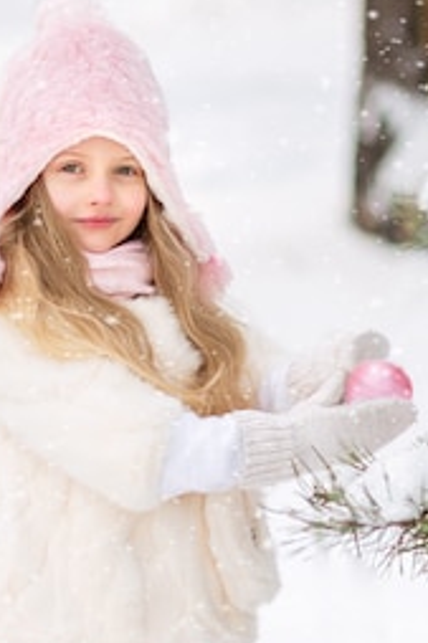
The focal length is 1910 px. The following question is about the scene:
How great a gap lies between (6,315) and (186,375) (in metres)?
0.28

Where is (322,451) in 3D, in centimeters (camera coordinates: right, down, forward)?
(15, 18, 264)

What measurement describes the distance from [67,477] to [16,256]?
12.8 inches

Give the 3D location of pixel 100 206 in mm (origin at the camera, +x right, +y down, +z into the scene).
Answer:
(-166, -168, 2803)

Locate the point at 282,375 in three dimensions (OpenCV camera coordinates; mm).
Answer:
(103, 82, 2884)

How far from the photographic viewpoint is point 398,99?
6.90 m

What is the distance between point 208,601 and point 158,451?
306 mm

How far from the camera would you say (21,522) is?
2763 mm

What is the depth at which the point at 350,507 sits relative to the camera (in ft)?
7.52

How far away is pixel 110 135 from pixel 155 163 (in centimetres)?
8

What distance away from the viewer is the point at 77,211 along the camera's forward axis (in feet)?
9.20

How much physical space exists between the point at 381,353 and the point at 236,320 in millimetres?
256

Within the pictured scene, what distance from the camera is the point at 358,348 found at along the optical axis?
2.78m

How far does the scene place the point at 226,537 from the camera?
281 cm

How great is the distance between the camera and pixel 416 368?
6.05 metres

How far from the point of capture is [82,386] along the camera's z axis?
8.73ft

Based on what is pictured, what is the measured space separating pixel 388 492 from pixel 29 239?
772 mm

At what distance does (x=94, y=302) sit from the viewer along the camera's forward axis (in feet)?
9.11
